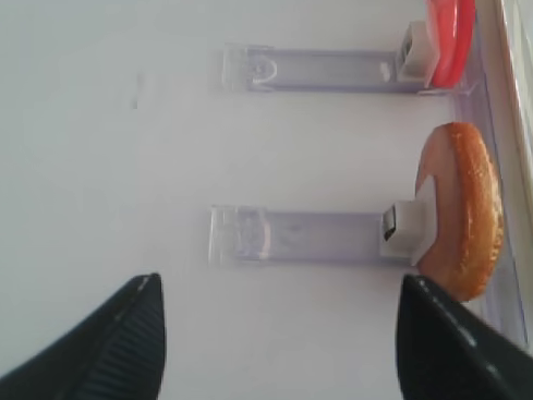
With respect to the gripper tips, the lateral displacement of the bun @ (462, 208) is 8.7 cm right.
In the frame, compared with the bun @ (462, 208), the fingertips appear lower.
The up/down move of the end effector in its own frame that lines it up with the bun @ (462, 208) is 3.8 cm down.
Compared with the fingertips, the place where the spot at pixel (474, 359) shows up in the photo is lower.
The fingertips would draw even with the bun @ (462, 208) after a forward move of 12.4 cm.
